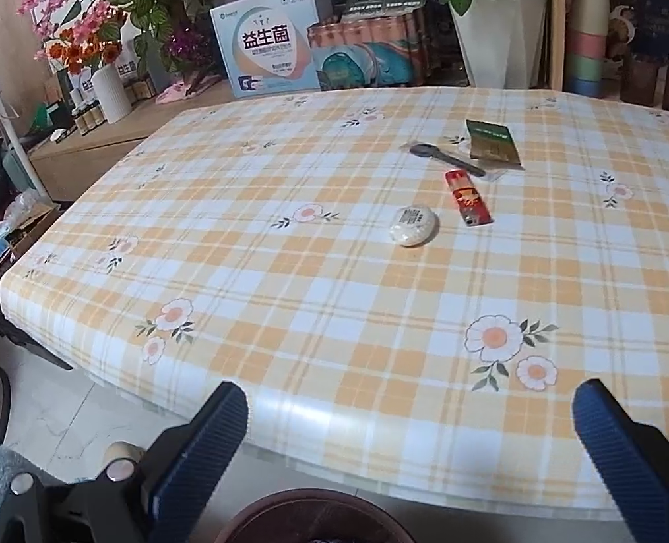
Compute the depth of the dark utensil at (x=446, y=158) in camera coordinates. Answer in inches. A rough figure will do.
17 inches
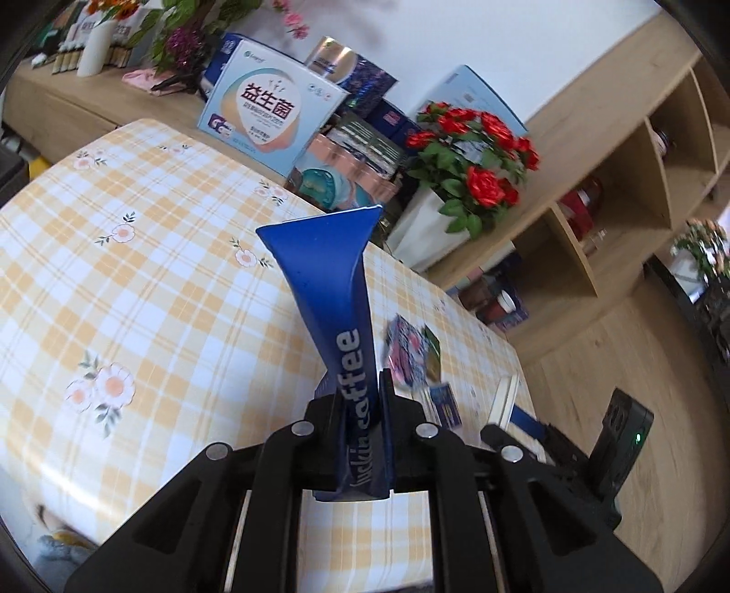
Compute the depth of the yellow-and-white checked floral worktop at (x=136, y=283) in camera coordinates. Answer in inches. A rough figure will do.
9 inches
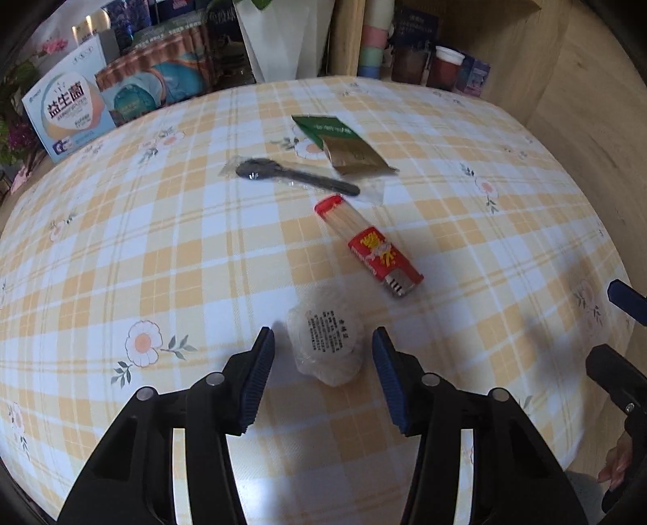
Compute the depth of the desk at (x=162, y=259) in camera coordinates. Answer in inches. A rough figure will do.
6 inches
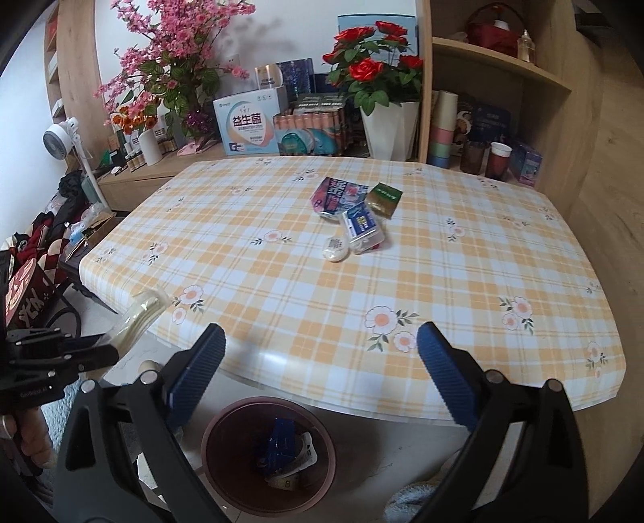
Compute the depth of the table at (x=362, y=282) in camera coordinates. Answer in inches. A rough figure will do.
13 inches
